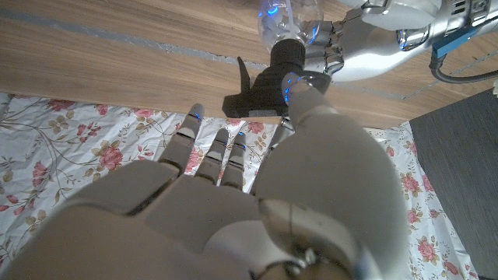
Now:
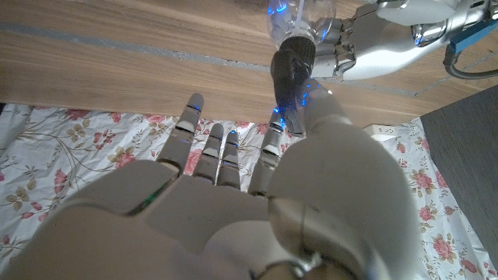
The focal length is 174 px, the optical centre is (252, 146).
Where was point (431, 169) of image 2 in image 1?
[418, 173]
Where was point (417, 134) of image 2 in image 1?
[406, 138]
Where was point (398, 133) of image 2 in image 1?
[388, 136]
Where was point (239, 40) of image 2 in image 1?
[227, 35]
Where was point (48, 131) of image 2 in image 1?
[28, 122]
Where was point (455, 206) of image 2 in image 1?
[440, 209]
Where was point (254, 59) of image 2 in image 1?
[243, 55]
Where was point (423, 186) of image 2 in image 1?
[410, 189]
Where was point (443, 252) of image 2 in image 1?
[427, 254]
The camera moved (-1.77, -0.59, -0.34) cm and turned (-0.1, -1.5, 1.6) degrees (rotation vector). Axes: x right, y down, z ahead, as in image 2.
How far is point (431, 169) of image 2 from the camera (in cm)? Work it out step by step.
Match in image 1: (418, 173)
Lens distortion: small
Without the rotation = (418, 173) rotated by (0.1, 1.5, -1.6) degrees = (428, 169)
Parallax in x = 428 - 431 = -3 px, too small to triangulate
Depth ~ 76.3 cm
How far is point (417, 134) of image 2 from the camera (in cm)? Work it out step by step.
Match in image 1: (406, 138)
Lens distortion: small
Without the rotation = (406, 138) rotated by (0.1, 1.5, -1.6) degrees = (414, 133)
Parallax in x = 414 - 417 = -3 px, too small to triangulate
Depth ~ 80.3 cm
